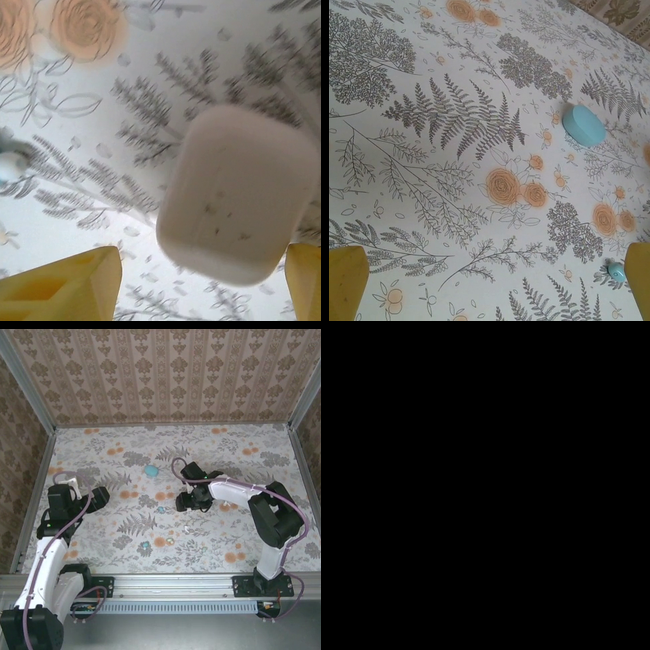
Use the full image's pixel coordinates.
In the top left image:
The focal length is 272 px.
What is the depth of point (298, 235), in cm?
10.1
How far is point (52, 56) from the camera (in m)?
0.106
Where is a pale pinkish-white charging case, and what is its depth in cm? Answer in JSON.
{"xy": [240, 192], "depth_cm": 8.2}
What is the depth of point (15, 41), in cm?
10.8
